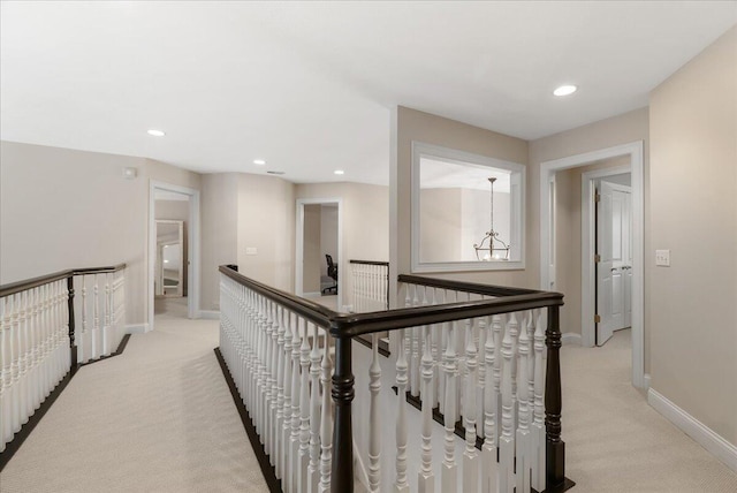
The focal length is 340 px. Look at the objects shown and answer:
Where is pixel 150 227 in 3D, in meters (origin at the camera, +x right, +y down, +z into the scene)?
(-3.20, -0.28, 4.98)

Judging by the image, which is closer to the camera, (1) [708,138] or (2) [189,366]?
(1) [708,138]

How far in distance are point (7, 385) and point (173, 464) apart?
123cm

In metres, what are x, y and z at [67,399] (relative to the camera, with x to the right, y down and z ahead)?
(-2.39, 1.21, 2.69)

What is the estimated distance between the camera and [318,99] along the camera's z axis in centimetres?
294

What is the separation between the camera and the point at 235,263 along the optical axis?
234 inches

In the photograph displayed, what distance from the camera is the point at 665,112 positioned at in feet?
8.15

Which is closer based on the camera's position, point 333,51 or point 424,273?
point 333,51

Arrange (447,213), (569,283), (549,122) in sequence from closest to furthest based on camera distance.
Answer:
(549,122)
(569,283)
(447,213)

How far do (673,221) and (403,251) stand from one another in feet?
6.36

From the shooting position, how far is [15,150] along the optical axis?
427 cm

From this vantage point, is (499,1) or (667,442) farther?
(667,442)

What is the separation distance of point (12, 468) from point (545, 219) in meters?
4.63

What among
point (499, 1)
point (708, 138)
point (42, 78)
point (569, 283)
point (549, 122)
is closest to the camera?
point (499, 1)

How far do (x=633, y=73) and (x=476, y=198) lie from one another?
515cm

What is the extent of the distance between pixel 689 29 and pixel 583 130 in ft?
5.30

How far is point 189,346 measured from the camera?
13.8 feet

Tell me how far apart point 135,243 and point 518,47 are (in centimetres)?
523

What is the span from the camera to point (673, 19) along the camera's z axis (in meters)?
1.83

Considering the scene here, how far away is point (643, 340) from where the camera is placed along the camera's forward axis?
2.96m

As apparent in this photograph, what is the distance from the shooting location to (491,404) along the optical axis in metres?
1.50

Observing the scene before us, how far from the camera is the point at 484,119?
131 inches

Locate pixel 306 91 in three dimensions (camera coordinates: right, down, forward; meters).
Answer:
(-0.51, -1.27, 2.78)
